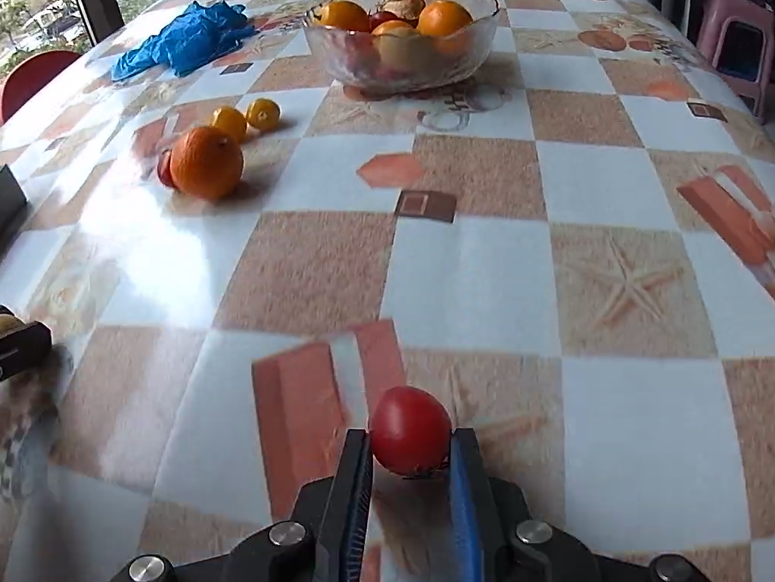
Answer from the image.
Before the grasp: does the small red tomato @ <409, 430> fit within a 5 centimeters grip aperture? yep
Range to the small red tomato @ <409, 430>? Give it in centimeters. Roughly 11.1 centimeters.
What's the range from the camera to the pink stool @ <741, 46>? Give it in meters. Maybe 1.063 meters.
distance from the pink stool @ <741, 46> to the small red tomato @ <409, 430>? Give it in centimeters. Approximately 178.5 centimeters.
